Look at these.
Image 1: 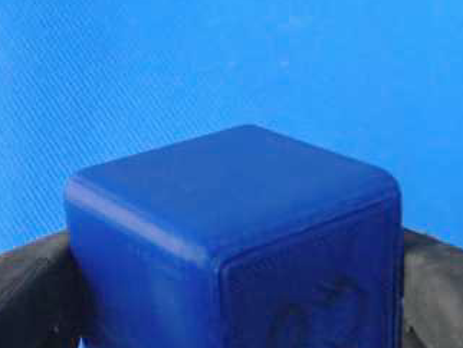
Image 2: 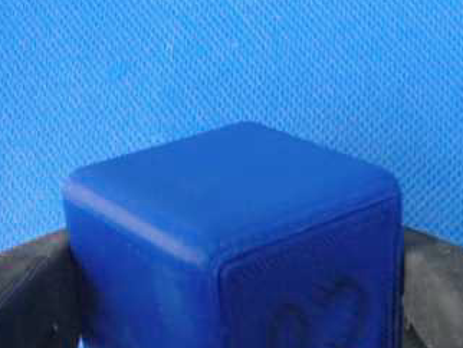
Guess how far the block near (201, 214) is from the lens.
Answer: 126 mm
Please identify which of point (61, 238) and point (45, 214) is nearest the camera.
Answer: point (61, 238)
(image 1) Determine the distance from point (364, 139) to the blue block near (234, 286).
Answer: 132 mm
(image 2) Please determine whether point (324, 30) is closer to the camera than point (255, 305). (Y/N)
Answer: N
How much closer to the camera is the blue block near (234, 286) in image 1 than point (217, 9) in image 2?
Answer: 80 mm
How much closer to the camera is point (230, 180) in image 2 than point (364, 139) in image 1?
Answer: 108 mm
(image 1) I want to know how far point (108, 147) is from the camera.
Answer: 246 mm
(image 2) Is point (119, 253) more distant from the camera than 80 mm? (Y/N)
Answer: Y
